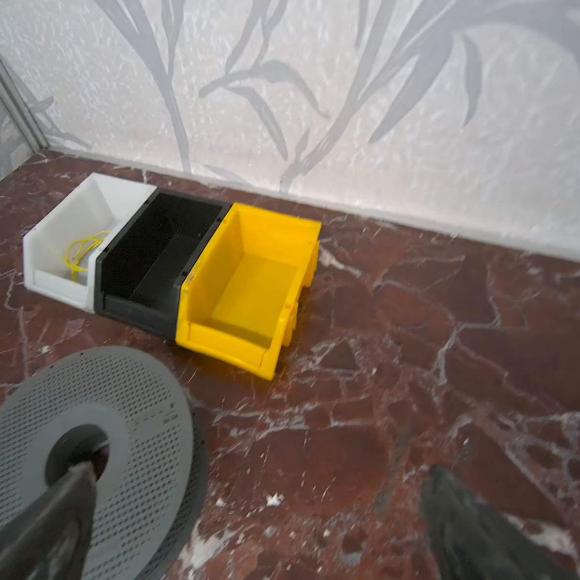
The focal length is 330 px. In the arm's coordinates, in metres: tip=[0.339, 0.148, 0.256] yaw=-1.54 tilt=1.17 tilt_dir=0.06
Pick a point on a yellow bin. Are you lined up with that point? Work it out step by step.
Yellow bin: at (252, 270)
Where the gripper would land if it went straight down: (270, 551)
Gap right in the picture ~ -0.014 m
Gap up in the picture ~ 0.299 m
Picture right, in the arm's axes = (cos(yaw), sin(yaw)) = (cos(-1.54), sin(-1.54)) = (0.031, -1.000)
Picture up, in the arm's axes = (-sin(yaw), cos(yaw)) = (1.000, 0.031)
Move = gap right * picture right + gap up * picture up = -0.014 * (0.031, -1.000) + 0.299 * (1.000, 0.031) = (0.299, 0.023) m
New position = tip + move = (0.339, 0.148) + (0.299, 0.023) = (0.638, 0.171) m
Length of the move = sqrt(0.299**2 + 0.023**2) = 0.300 m
Lined up (within 0.02 m)? 0.300 >= 0.02, so no
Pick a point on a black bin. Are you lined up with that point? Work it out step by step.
Black bin: at (146, 262)
Where the gripper would land if it went straight down: (270, 551)
Gap right in the picture ~ -0.166 m
Gap up in the picture ~ 0.312 m
Picture right, in the arm's axes = (cos(yaw), sin(yaw)) = (cos(-1.54), sin(-1.54)) = (0.031, -1.000)
Picture up, in the arm's axes = (-sin(yaw), cos(yaw)) = (1.000, 0.031)
Move = gap right * picture right + gap up * picture up = -0.166 * (0.031, -1.000) + 0.312 * (1.000, 0.031) = (0.307, 0.176) m
New position = tip + move = (0.339, 0.148) + (0.307, 0.176) = (0.646, 0.324) m
Length of the move = sqrt(0.307**2 + 0.176**2) = 0.354 m
Lined up (within 0.02 m)? 0.354 >= 0.02, so no
